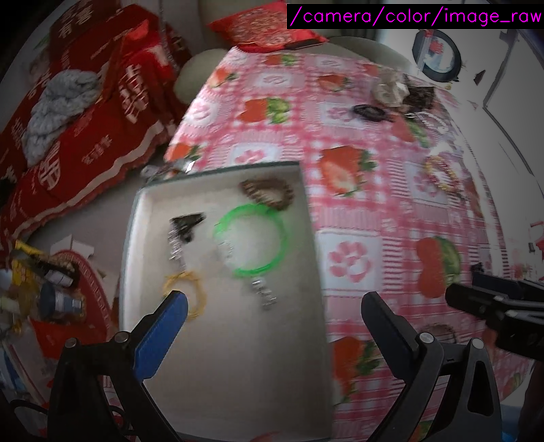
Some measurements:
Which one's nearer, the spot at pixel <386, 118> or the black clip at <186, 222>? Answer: the black clip at <186, 222>
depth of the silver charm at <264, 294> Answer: 20.3 centimetres
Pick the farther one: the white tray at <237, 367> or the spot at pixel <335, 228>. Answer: the spot at pixel <335, 228>
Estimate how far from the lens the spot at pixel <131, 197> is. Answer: 92.3 centimetres
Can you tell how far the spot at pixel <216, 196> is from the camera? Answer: 24.9 centimetres
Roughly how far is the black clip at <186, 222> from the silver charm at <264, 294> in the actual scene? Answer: 11.6 centimetres
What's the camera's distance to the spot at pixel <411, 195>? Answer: 23.8 centimetres
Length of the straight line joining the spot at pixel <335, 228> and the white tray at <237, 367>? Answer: 18.0 centimetres
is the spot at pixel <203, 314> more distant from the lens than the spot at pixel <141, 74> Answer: no
